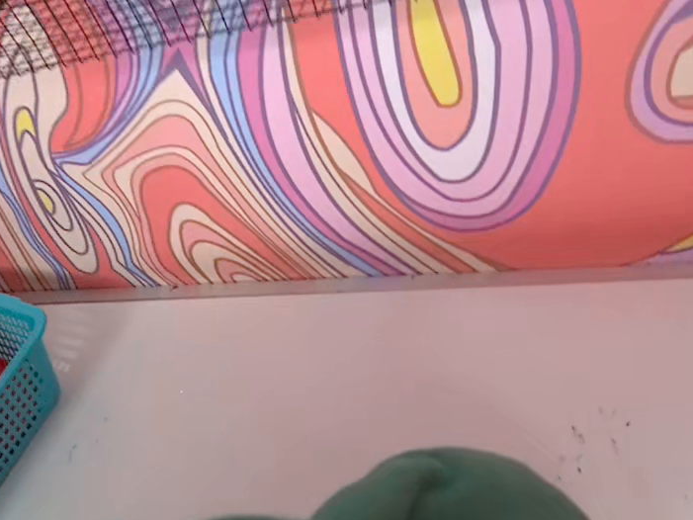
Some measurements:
depth of the spot at (308, 11) Answer: About 58.0 cm.
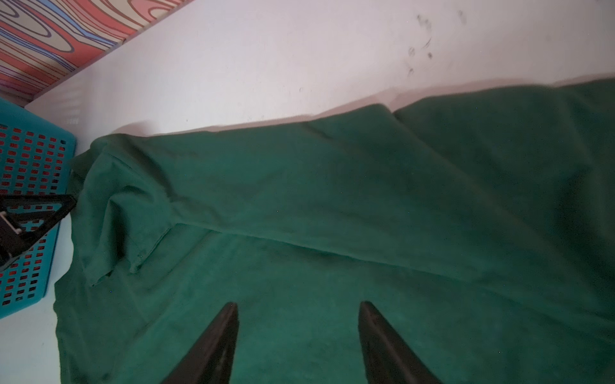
depth of the spot at (298, 26) Answer: About 23.2 cm.
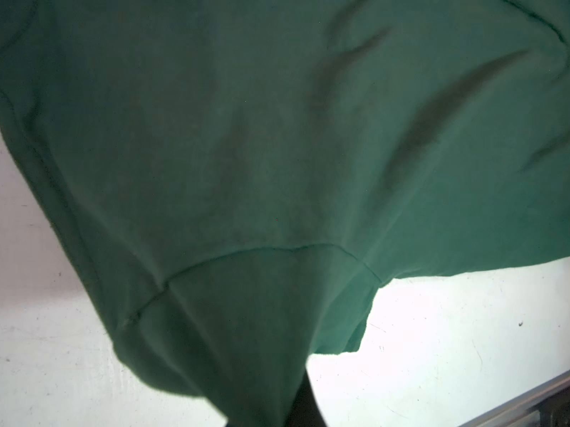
depth of the spot at (345, 41) Answer: About 16.2 cm.
